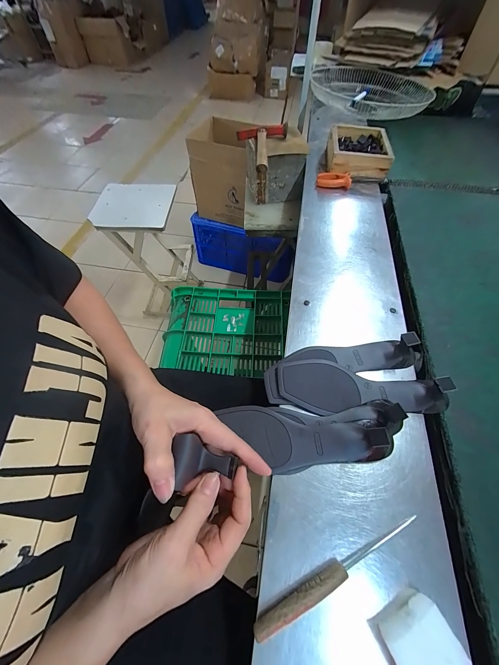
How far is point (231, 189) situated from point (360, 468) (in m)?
1.326

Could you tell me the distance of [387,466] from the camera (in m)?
0.312

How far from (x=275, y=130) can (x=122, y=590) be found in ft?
3.223

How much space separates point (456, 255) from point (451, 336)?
23.0 centimetres

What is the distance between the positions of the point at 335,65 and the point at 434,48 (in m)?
0.394

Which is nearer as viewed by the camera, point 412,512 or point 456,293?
point 412,512

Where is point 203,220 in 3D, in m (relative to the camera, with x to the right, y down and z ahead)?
(-0.270, -0.657, 1.479)

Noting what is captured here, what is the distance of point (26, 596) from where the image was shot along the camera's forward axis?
14.0cm

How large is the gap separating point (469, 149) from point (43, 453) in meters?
1.421

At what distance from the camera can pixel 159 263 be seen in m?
1.488

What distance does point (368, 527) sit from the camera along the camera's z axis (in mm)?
281

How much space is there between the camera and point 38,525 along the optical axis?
0.495 feet

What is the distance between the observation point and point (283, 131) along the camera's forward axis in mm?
739

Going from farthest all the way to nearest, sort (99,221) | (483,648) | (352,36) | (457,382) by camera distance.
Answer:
(352,36), (99,221), (457,382), (483,648)

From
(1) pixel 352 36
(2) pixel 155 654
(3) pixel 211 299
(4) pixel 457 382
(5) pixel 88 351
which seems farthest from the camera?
(1) pixel 352 36

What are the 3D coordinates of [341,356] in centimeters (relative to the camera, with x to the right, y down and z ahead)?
(14.2, 3.7, 38.6)

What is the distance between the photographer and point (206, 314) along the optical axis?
0.721 m

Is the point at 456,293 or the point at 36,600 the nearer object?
the point at 36,600

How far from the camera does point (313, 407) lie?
34.7 centimetres

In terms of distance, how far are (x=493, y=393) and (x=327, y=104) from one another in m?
1.156

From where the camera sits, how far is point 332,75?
1124 mm

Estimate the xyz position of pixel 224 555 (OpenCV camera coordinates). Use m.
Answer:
(-0.022, 0.193, 0.217)

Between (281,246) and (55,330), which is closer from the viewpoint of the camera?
(55,330)
